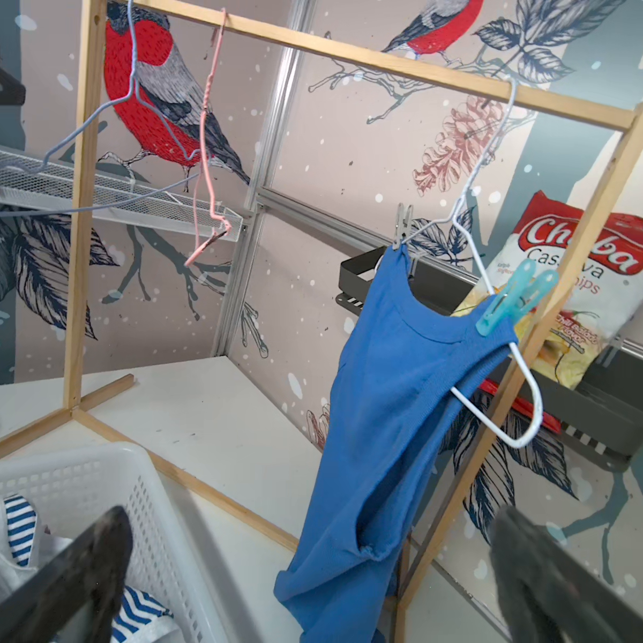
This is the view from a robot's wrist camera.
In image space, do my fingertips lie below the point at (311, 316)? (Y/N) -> Y.
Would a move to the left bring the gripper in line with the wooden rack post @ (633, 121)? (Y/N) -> N
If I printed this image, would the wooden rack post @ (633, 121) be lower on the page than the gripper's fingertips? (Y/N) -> N.
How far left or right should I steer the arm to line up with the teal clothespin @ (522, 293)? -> Laterally, the teal clothespin @ (522, 293) lies away from the gripper tips by 13.9 cm to the right.
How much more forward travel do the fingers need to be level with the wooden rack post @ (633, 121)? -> The wooden rack post @ (633, 121) lies ahead of the gripper tips, along the gripper axis, by 27.0 cm.
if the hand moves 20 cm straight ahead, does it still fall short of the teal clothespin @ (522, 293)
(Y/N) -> N
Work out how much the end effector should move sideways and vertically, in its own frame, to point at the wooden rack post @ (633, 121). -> To center the wooden rack post @ (633, 121) on the tool axis, the gripper moves 26.4 cm to the right and 9.0 cm up.
